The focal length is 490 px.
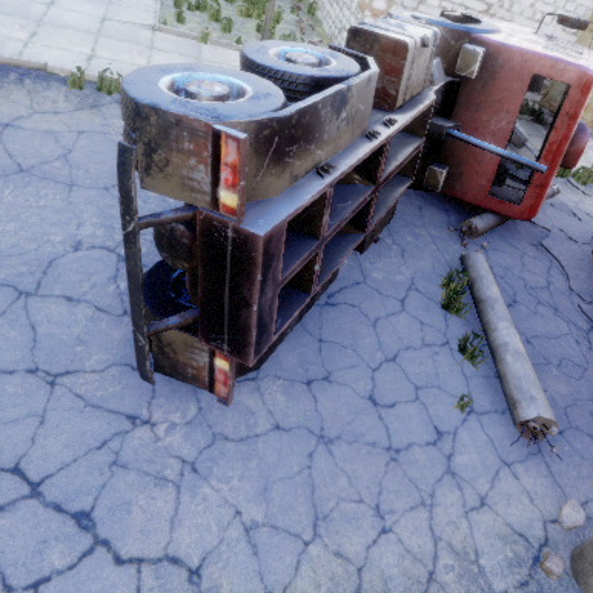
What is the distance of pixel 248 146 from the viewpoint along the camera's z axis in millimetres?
3303

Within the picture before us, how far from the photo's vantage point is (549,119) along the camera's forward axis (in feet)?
45.8

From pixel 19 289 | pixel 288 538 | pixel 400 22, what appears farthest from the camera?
pixel 400 22

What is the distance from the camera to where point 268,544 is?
4412 mm

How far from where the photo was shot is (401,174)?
24.8 feet

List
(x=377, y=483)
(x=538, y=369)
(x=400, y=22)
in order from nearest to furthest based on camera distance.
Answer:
(x=377, y=483) < (x=400, y=22) < (x=538, y=369)

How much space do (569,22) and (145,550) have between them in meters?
9.39

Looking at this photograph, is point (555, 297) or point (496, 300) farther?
point (555, 297)

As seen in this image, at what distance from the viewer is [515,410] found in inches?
225

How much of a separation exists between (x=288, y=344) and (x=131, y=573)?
2.57 m

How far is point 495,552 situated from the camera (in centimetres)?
479

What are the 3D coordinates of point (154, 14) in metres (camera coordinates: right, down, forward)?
(-3.29, -6.64, 11.35)

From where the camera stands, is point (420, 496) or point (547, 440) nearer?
point (420, 496)

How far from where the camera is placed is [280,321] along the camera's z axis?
15.9 feet

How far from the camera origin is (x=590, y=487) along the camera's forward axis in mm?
5520

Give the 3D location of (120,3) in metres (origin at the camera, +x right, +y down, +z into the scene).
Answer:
(-4.10, -6.92, 11.47)

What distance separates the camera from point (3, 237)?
5.93 metres

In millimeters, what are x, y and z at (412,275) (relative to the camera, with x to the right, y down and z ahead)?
(1786, -331, 7322)

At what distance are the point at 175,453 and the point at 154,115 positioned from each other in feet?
9.64

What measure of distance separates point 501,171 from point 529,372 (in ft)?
14.3

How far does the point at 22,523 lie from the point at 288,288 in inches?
111

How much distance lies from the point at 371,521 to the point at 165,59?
945cm

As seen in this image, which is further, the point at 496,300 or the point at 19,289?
the point at 496,300
